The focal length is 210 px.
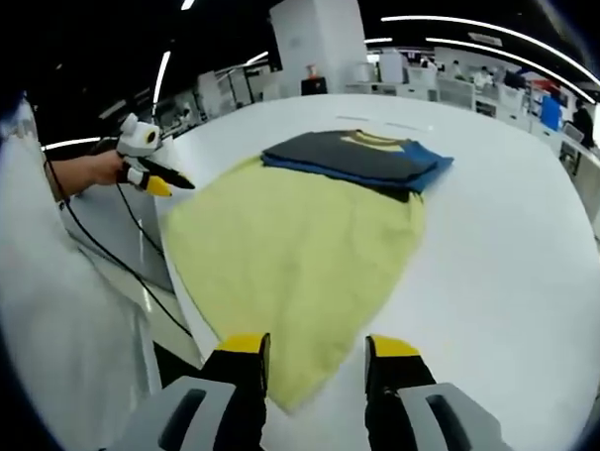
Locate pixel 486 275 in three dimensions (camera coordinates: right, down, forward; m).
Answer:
(0.155, 0.039, 0.120)

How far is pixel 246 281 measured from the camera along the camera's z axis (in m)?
0.175

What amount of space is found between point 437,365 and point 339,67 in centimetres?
311.7

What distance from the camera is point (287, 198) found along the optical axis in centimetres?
26.3

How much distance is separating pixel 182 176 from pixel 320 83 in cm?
269.3

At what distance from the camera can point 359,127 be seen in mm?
466

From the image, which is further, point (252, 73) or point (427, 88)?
point (252, 73)

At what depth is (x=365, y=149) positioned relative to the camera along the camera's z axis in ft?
1.088

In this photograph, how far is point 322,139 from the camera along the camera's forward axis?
0.408m

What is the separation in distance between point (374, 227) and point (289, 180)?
15.4 cm

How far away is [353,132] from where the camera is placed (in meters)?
0.413

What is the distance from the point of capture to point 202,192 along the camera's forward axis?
1.144 ft

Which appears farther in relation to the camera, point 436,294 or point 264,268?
point 264,268

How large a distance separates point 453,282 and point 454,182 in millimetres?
168

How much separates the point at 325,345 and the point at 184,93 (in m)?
6.018

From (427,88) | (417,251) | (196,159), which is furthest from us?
(427,88)

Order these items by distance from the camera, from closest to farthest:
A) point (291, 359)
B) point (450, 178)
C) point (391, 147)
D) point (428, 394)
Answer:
point (428, 394) < point (291, 359) < point (450, 178) < point (391, 147)

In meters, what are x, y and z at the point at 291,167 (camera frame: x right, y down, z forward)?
(-0.014, -0.095, 0.333)

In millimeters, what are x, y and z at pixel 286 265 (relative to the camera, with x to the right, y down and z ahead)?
(-12, 34, 180)

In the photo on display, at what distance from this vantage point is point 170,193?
0.283 meters

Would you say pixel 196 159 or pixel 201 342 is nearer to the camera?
pixel 201 342

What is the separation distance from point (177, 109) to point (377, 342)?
599.8 centimetres

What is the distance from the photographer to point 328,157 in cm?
32.5
